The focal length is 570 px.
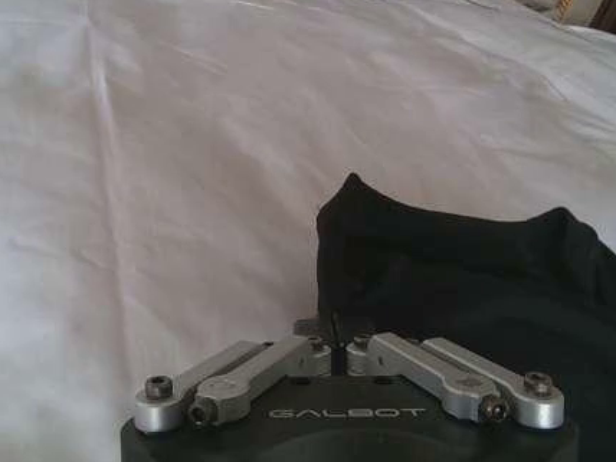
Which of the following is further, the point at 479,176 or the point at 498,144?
the point at 498,144

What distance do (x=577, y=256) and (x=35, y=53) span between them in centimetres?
41.8

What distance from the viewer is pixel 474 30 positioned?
4.156 feet

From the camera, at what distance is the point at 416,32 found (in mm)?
1142

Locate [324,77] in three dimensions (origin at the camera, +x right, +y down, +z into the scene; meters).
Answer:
(0.019, -0.175, 0.634)

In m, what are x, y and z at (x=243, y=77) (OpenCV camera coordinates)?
(-0.063, -0.153, 0.552)

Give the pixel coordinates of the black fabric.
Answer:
[513,305]

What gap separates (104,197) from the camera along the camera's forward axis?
301 mm

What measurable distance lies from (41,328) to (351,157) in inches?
11.75

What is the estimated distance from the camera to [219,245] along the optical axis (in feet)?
0.989

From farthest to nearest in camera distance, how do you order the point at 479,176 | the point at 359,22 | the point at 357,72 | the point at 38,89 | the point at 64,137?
1. the point at 359,22
2. the point at 357,72
3. the point at 479,176
4. the point at 38,89
5. the point at 64,137

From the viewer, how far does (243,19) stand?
738mm

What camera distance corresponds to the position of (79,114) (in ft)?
1.224

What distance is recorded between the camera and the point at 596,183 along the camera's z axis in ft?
2.055

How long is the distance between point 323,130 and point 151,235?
24.7cm

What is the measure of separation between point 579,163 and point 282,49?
0.377 m

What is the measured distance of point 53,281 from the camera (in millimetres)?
244

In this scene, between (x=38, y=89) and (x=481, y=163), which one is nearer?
(x=38, y=89)
